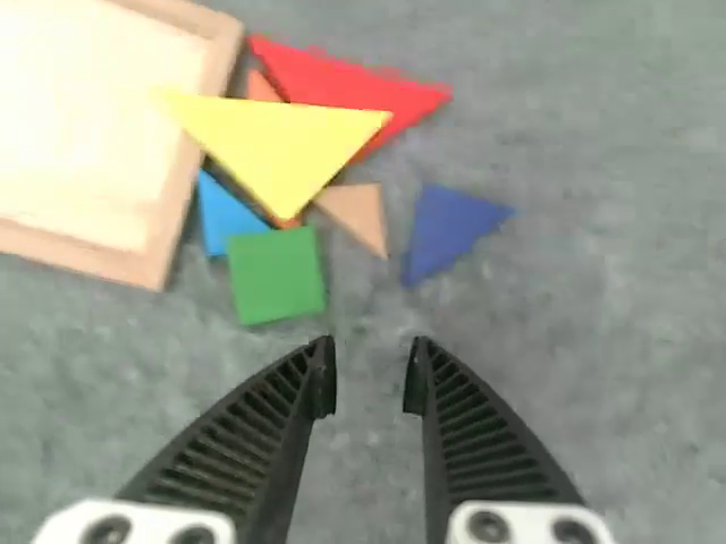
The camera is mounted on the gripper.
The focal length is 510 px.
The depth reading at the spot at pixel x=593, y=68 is 0.284 m.
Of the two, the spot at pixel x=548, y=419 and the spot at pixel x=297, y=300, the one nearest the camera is the spot at pixel x=297, y=300.
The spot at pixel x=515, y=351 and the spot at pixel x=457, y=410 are 0.149 m apart.
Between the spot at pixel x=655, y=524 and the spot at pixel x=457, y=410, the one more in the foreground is the spot at pixel x=457, y=410.
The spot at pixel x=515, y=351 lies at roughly 0.244 m from the camera.
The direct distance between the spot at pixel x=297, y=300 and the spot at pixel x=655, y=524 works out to 0.205 m.
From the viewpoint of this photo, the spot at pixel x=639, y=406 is 0.257 m away.
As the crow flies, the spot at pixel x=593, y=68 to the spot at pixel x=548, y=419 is 0.192 m.
